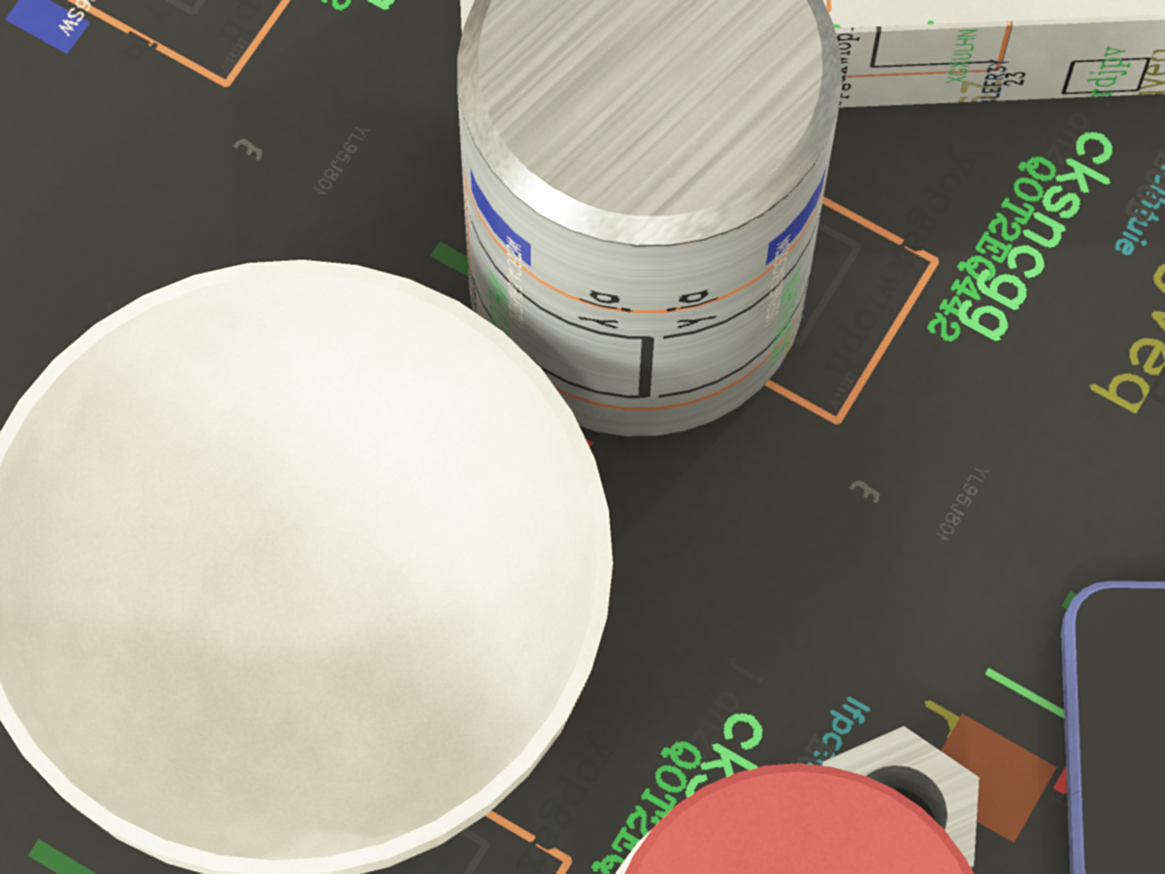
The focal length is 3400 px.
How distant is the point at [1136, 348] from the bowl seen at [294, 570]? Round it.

approx. 19 centimeters

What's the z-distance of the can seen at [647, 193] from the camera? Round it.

approx. 64 centimeters

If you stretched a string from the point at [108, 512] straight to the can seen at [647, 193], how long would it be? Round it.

approx. 15 centimeters

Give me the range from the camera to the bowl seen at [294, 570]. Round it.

approx. 72 centimeters

